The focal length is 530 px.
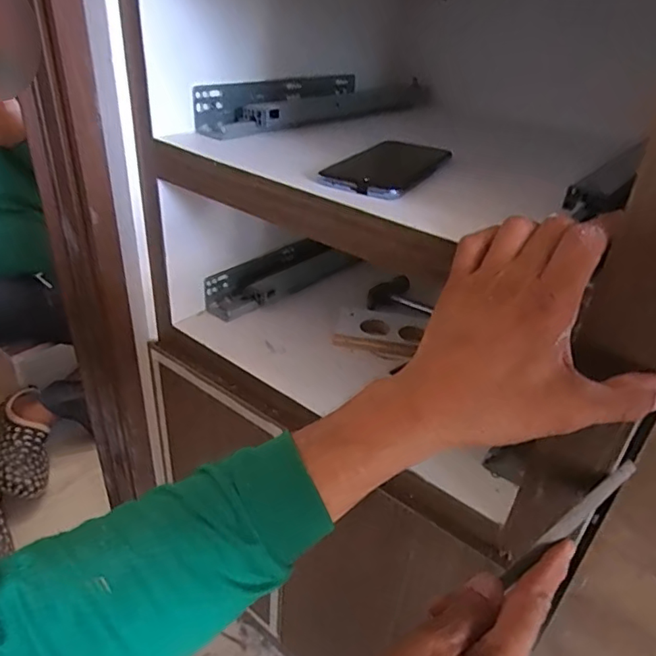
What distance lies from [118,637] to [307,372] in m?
0.351

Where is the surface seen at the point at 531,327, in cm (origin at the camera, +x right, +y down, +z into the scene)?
(11.2, -0.1, 28.9)

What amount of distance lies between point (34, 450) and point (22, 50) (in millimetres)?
695

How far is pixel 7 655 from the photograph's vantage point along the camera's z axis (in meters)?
0.245

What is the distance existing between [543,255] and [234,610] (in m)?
0.261

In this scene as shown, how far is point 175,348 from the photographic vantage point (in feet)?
2.039

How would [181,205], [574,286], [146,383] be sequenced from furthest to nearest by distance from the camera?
[146,383] > [181,205] > [574,286]

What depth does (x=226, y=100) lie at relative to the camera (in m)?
0.557

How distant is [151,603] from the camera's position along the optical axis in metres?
0.262

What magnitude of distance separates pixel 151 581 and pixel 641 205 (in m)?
0.317

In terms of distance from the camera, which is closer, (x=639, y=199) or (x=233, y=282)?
(x=639, y=199)

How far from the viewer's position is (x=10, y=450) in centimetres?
98.2

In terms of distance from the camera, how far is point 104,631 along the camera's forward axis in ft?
0.839

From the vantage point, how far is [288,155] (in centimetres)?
61.9

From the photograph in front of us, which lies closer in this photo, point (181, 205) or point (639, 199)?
point (639, 199)

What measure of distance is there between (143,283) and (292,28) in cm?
34.4

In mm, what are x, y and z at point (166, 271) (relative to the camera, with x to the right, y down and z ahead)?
(-182, -64, 593)

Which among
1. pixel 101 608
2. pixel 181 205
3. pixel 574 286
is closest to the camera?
pixel 101 608

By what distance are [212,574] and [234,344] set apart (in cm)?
35.6

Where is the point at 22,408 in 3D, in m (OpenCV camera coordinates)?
(-0.615, 0.161, 1.057)

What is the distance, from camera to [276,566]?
285mm

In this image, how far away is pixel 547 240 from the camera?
305 mm

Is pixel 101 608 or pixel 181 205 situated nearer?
pixel 101 608
